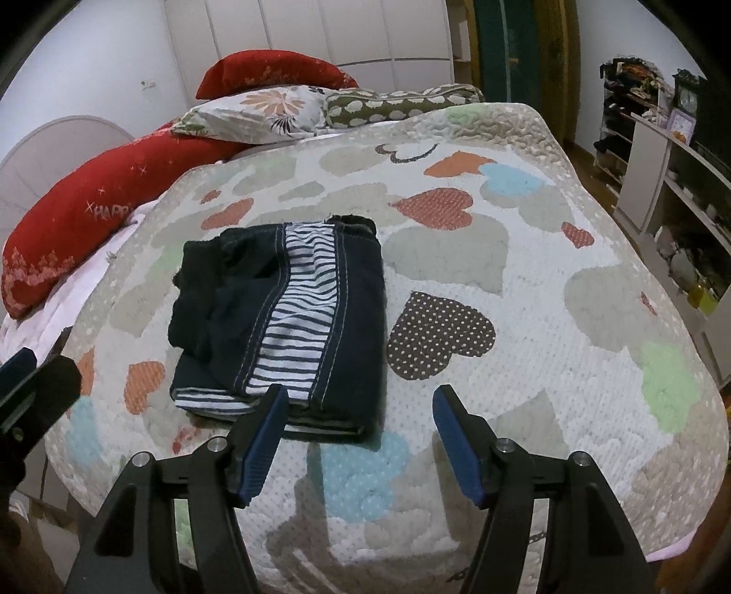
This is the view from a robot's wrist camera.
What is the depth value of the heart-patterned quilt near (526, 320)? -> 180 mm
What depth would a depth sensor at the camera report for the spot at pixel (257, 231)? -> 204 mm
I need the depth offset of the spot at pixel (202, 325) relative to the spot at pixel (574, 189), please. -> -134 mm
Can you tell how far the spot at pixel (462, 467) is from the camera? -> 76 mm
